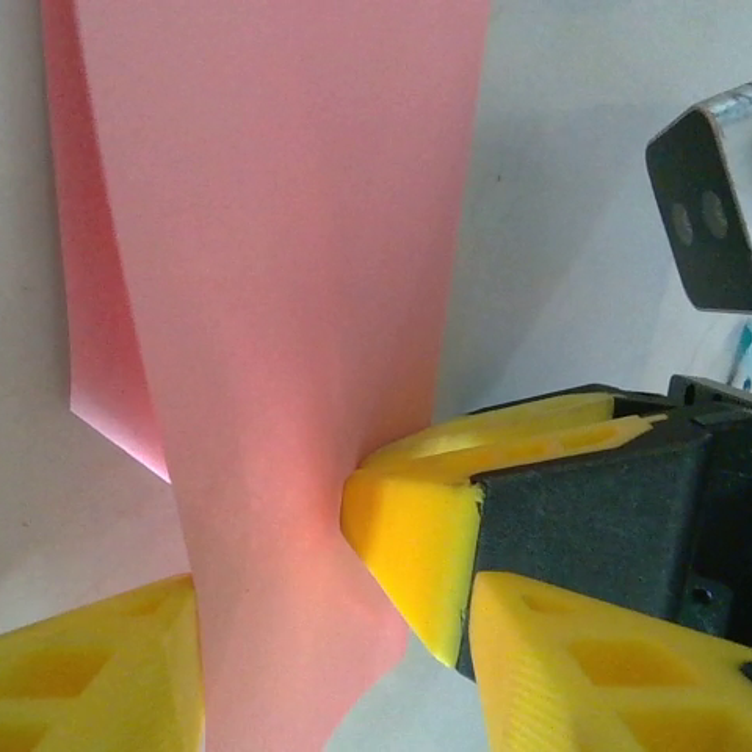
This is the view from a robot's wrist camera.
If the hand keeps moving straight where it points, how far until the fingertips are level with the pink sheet at [284, 140]?
Answer: Ignoring sideways offset, the pink sheet at [284, 140] is ahead of the fingertips along the gripper's pointing direction by 4.7 centimeters.
Is the gripper currently to the right of the pink sheet at [284, 140], so that it must move left? True or false?
Answer: True
